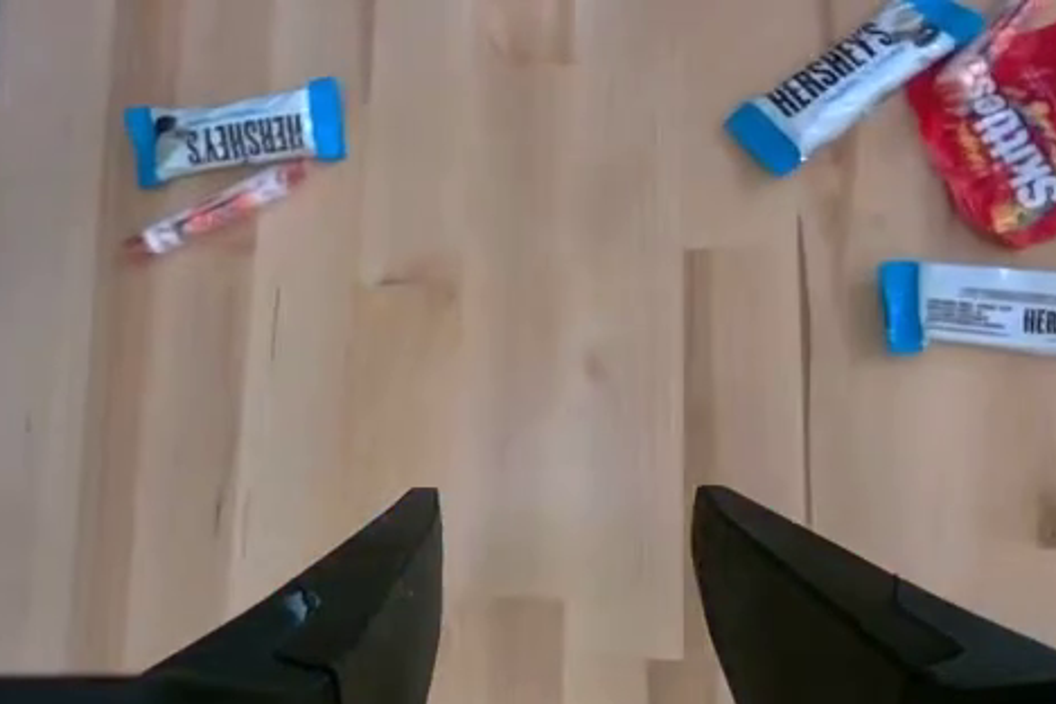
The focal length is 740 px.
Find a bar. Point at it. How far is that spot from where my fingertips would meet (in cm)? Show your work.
Where the fingertips would meet: pixel (586, 525), depth ≈ 10.9 cm
Bar: pixel (1023, 312), depth ≈ 25.5 cm
Ahead = object depth − fingertip depth = 25.5 − 10.9 = 14.6 cm
Right of the fingertips ≈ 16.7 cm
Down from the fingertips ≈ -4.9 cm
Distance = √(ahead² + right² + down²) = √(14.6² + 16.7² + (-4.9)²) = 22.7 cm
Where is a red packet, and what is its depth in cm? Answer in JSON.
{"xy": [1030, 113], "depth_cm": 26.5}
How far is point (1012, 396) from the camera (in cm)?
26.2
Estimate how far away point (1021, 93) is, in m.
0.268
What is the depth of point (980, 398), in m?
0.264
